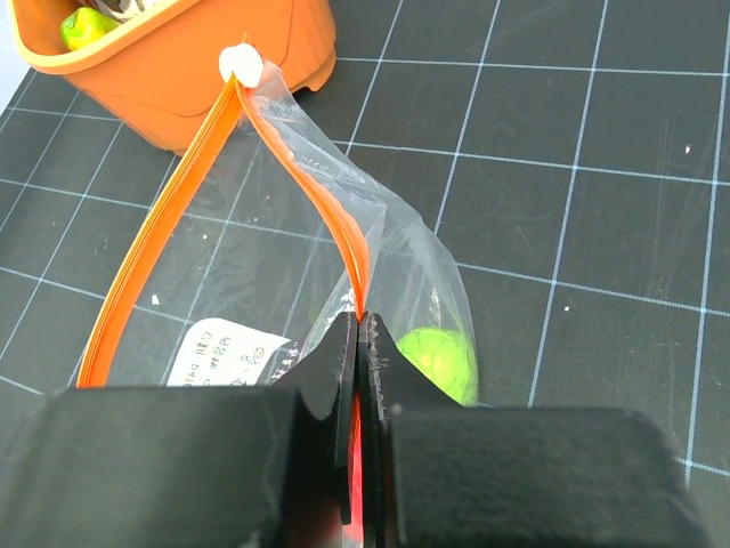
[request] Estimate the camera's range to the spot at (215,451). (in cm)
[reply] around 3.3cm
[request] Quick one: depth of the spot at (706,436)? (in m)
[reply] around 0.299m
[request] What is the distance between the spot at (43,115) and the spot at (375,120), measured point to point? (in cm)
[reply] around 47.4cm
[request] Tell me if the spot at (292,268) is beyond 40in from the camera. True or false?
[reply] false
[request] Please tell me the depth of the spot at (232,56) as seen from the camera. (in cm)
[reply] around 16.8cm
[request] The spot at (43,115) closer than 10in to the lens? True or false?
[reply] false
